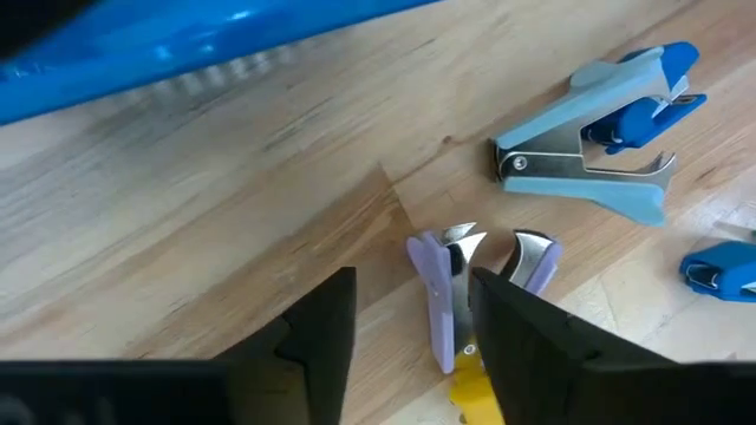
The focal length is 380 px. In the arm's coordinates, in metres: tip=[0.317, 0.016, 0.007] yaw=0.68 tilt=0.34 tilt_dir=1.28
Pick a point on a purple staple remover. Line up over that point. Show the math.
Purple staple remover: pixel (440, 337)
Spot straight below the gripper: (394, 264)
Gap right in the picture ≈ 0.012 m
Gap up in the picture ≈ -0.022 m
Picture right, in the arm's axes = (cos(yaw), sin(yaw)) = (cos(0.68), sin(0.68)) = (0.778, 0.629)
Picture up, in the arm's axes = (-sin(yaw), cos(yaw)) = (-0.629, 0.778)
Move = gap right * picture right + gap up * picture up = 0.012 * (0.778, 0.629) + (-0.022) * (-0.629, 0.778) = (0.023, -0.010) m
New position = tip + move = (0.317, 0.016) + (0.023, -0.010) = (0.340, 0.006) m
Length of the move = sqrt(0.023^2 + (-0.010)^2) = 0.025 m
Lined up before the move (within 0.02 m)? 0.025 >= 0.02, so no
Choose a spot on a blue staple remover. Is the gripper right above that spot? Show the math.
Blue staple remover: pixel (603, 177)
Spot straight below the gripper: (394, 264)
Gap right in the picture ≈ 0.061 m
Gap up in the picture ≈ 0.029 m
Picture right, in the arm's axes = (cos(yaw), sin(yaw)) = (cos(0.68), sin(0.68)) = (0.778, 0.629)
Picture up, in the arm's axes = (-sin(yaw), cos(yaw)) = (-0.629, 0.778)
Move = gap right * picture right + gap up * picture up = 0.061 * (0.778, 0.629) + 0.029 * (-0.629, 0.778) = (0.029, 0.061) m
New position = tip + move = (0.317, 0.016) + (0.029, 0.061) = (0.346, 0.077) m
Length of the move = sqrt(0.029^2 + 0.061^2) = 0.068 m
Lined up (within 0.02 m)? 0.068 >= 0.02, so no
